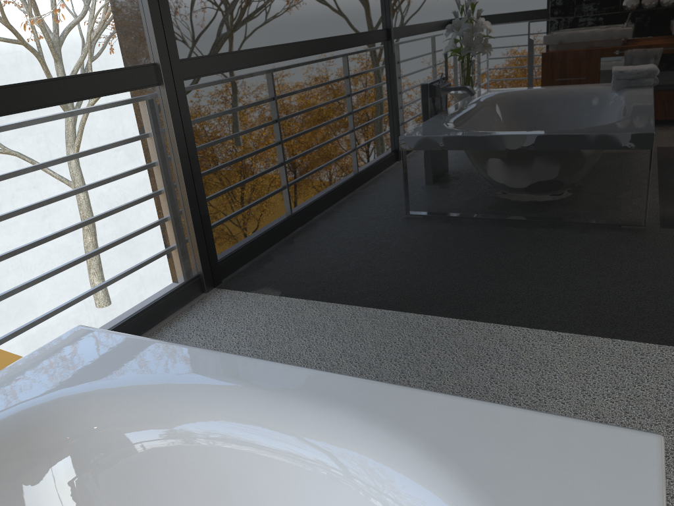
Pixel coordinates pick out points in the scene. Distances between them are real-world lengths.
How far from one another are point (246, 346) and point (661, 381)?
1.47 metres

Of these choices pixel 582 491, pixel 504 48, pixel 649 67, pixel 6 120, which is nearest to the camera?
pixel 582 491

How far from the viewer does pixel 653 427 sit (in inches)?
65.1

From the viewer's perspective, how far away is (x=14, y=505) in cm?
110

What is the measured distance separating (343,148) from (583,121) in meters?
0.87

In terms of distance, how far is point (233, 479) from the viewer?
3.63ft

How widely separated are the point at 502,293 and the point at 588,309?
0.30 metres

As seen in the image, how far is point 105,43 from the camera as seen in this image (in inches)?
691

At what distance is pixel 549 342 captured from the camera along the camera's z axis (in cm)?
212

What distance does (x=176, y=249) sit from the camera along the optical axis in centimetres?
654

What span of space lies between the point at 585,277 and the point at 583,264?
5cm

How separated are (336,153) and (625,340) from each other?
127 cm

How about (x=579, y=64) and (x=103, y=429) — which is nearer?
(x=103, y=429)

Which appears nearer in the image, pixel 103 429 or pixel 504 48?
pixel 103 429

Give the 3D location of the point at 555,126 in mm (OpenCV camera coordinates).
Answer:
(719, -398, 1924)

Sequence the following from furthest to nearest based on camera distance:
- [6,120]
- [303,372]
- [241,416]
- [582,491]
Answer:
[6,120] > [303,372] > [241,416] > [582,491]

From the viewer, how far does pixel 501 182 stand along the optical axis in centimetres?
207

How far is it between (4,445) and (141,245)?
329 cm

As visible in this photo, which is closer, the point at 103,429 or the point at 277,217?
the point at 103,429

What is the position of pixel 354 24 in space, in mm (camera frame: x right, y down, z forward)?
(63, -801, 2097)

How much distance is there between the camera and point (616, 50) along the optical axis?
5.80ft

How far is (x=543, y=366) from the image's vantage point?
6.51 ft

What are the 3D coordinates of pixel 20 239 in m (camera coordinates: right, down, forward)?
(-1.91, -0.05, 3.53)
